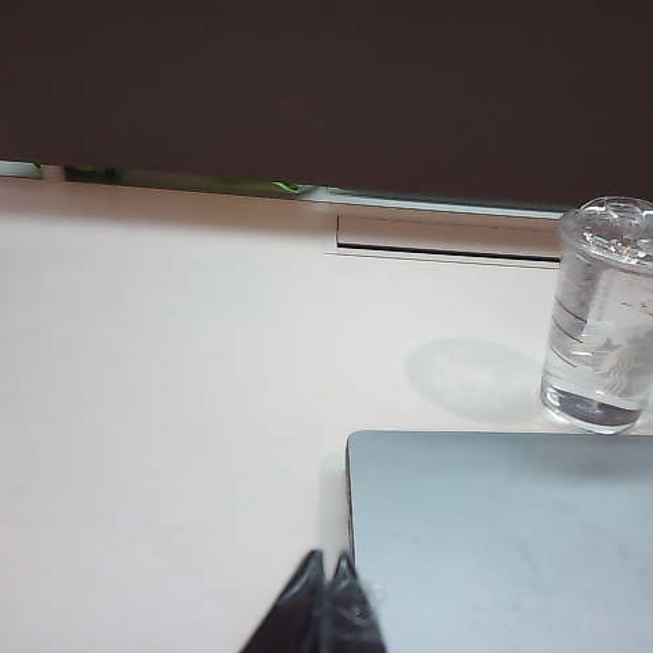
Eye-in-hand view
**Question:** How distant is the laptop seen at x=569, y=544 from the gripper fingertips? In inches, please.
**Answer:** 8.3

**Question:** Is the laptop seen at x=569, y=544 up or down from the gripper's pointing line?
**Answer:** down

